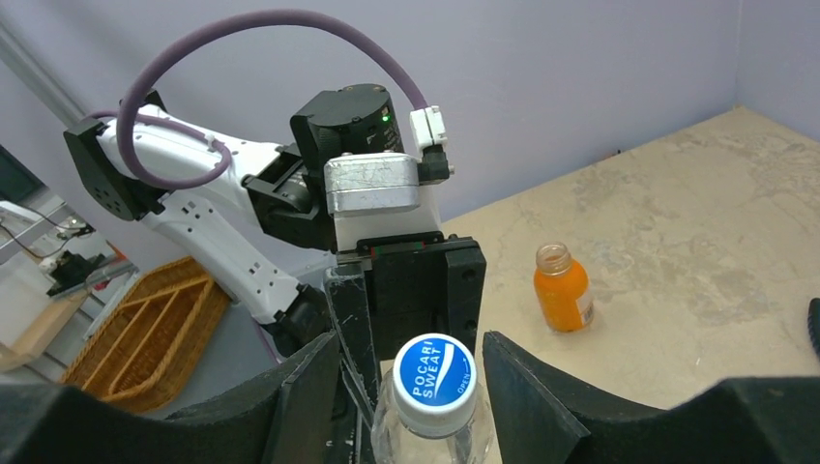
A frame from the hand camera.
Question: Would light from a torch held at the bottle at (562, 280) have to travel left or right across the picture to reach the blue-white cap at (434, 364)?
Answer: left

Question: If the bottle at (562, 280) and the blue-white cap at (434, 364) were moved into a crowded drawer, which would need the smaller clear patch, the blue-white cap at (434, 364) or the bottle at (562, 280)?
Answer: the blue-white cap

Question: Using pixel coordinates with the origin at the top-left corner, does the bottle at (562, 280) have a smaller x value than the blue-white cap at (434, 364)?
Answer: no

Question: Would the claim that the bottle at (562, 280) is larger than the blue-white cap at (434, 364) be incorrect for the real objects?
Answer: no

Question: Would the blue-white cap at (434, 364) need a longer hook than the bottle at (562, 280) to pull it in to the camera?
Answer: no

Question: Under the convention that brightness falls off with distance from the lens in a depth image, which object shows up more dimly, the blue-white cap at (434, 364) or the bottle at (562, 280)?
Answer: the bottle

